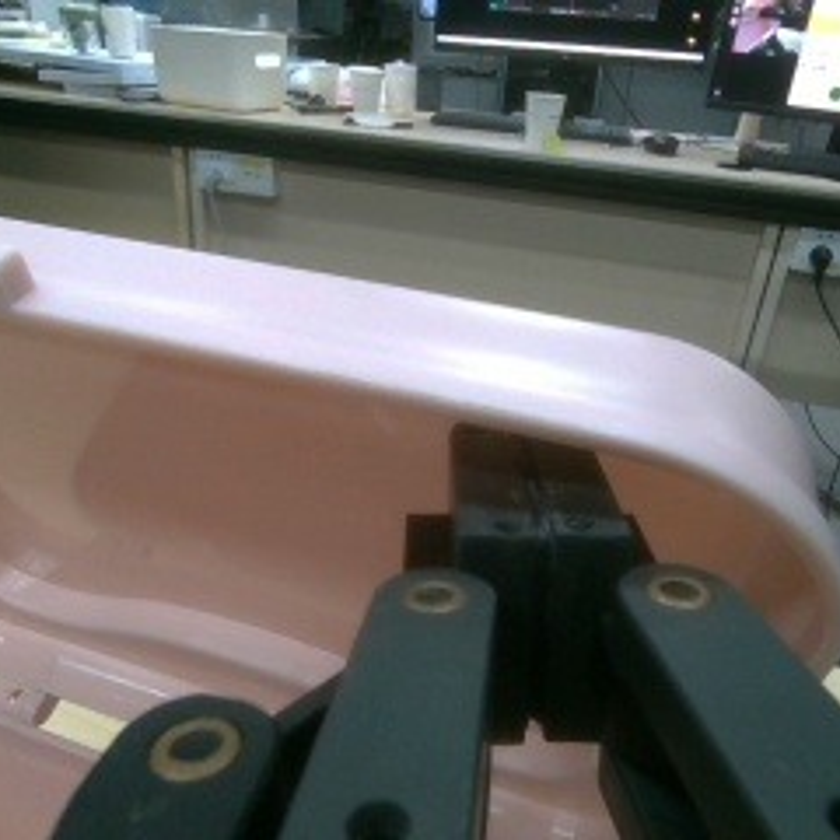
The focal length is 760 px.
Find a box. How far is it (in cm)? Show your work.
Position in the image: (222, 64)
Opposite edges: (155, 68), (285, 68)
Span in the image = 285 - 155 = 130 px
True span ≈ 26.1 cm
Depth = focal length · true span / span in the image = 760 · 26.1 / 130 = 152.6 cm
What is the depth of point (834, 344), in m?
1.398
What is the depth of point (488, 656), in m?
0.062
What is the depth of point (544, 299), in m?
1.546
